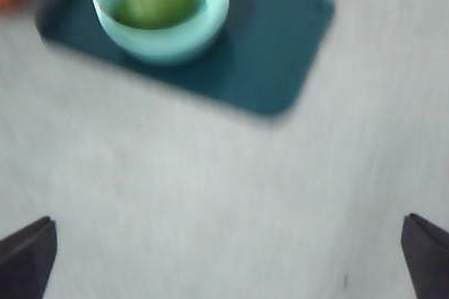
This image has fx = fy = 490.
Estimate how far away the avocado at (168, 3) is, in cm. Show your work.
Physical size ≈ 7.5 cm
Edges: (116, 3), (200, 3)
Size in pixels = 200 - 116 = 84 px
Distance = focal length · physical size / size in pixels = 490 · 7.5 / 84 = 43.8 cm
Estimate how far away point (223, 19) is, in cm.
48.8
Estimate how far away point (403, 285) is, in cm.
37.0
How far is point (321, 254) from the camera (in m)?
0.384
